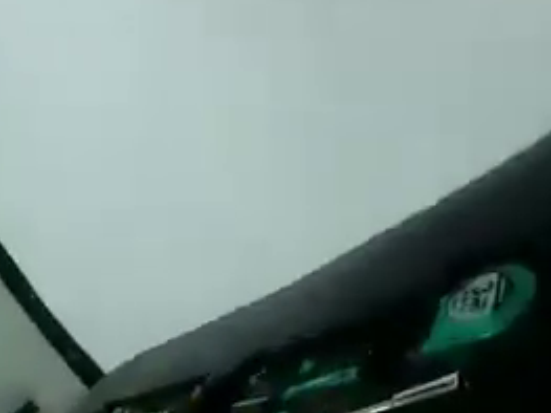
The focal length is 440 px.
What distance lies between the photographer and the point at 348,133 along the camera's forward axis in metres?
0.503

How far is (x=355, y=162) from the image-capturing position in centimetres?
51.6

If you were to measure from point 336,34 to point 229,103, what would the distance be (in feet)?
0.547

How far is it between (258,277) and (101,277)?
379 millimetres

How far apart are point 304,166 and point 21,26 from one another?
1.847 ft

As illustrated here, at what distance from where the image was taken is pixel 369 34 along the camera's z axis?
442mm

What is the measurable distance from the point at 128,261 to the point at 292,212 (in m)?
0.363

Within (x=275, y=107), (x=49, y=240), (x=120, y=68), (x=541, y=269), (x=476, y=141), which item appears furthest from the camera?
(x=49, y=240)

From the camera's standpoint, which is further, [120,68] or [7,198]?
[7,198]

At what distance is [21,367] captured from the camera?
0.922 meters

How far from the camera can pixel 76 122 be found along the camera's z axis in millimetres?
685

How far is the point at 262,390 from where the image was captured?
0.917 ft

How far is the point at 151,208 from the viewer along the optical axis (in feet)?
2.272

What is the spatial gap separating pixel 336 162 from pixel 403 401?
0.381 meters

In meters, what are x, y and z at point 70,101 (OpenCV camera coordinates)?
(-0.341, -0.180, 0.672)

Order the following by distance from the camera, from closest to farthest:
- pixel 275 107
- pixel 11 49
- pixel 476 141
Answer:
pixel 476 141 < pixel 275 107 < pixel 11 49

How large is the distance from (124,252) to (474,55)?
2.136 feet

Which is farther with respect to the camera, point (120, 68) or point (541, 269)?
point (120, 68)

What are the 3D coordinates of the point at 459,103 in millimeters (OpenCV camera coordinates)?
(195, -111, 433)

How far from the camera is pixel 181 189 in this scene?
649 mm

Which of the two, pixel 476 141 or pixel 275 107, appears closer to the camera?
pixel 476 141

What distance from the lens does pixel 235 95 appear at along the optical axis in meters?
0.542

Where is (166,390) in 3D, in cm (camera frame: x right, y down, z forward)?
(-11.0, 18.6, 41.2)
